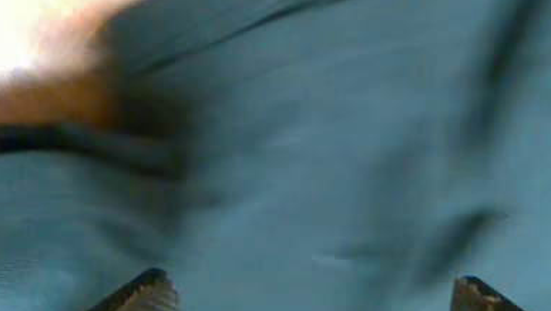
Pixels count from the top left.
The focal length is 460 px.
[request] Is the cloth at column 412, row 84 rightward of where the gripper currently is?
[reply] Yes.
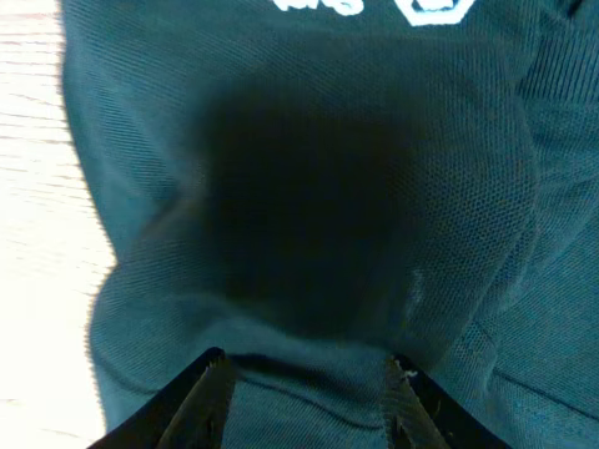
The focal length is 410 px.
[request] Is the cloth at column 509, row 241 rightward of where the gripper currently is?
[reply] Yes.
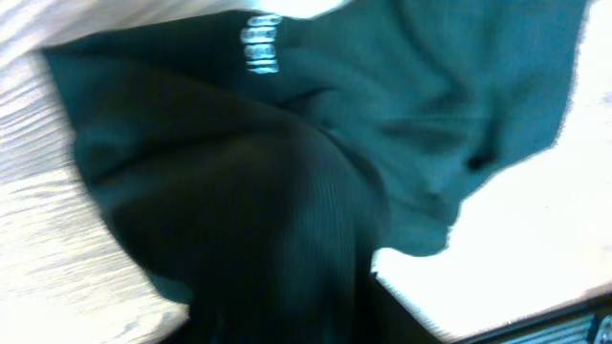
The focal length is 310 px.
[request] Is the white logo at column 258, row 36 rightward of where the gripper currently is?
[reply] No.
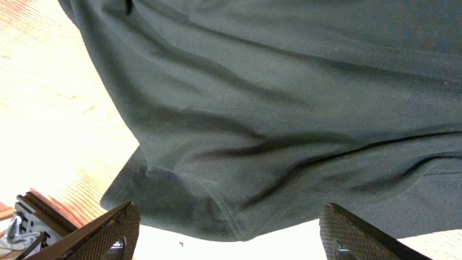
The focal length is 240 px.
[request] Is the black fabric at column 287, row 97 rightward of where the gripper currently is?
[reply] Yes.
